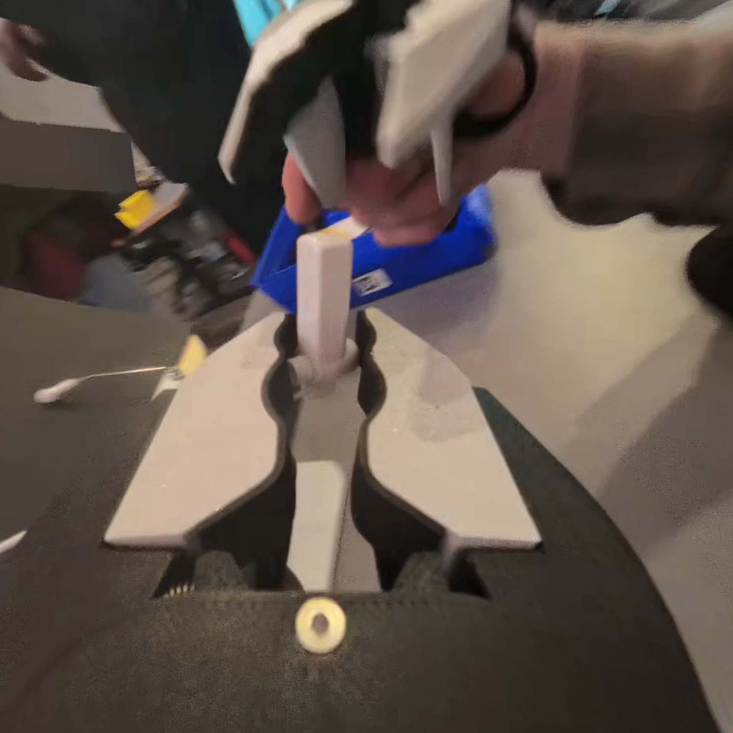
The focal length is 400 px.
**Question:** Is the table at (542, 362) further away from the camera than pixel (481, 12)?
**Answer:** Yes

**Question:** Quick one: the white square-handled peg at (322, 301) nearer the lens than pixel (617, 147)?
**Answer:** Yes

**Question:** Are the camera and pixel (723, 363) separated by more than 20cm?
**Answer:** Yes

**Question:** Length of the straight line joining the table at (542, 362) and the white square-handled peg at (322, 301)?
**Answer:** 30.3cm

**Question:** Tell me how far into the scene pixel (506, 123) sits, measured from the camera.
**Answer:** 14.9cm

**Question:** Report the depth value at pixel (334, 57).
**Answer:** 13.2cm

